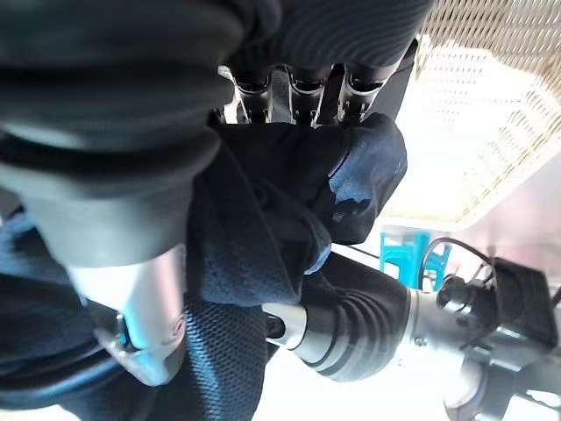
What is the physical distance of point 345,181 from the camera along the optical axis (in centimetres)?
13.1

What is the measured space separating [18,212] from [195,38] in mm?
73

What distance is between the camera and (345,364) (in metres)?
0.17

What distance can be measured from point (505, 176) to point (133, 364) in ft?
1.58

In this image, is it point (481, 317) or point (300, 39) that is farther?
point (481, 317)

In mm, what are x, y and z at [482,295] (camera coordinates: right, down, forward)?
(151, 50, 195)

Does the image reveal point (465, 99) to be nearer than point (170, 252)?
No

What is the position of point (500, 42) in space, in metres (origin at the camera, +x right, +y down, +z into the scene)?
(0.244, -0.189, 0.285)

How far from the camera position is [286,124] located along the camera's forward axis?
0.13 meters

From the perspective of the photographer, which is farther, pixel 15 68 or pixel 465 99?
pixel 465 99

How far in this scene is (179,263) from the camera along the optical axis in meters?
0.07

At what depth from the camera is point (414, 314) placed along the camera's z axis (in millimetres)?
197

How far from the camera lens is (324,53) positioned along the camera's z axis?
0.07m

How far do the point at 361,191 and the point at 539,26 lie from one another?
314mm

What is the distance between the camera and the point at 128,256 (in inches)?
2.49

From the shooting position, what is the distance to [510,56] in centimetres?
29.4

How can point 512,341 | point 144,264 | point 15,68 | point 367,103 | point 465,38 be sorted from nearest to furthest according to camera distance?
point 15,68 → point 144,264 → point 367,103 → point 512,341 → point 465,38

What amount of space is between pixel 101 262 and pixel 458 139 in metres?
0.47

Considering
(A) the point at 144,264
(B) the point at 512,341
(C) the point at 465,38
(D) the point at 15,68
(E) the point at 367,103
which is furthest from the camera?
(C) the point at 465,38

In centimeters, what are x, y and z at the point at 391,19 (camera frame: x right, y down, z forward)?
(2.9, -4.8, 6.5)

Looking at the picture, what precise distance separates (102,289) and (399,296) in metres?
0.18

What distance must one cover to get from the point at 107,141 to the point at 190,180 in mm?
18

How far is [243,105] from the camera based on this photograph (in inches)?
5.62
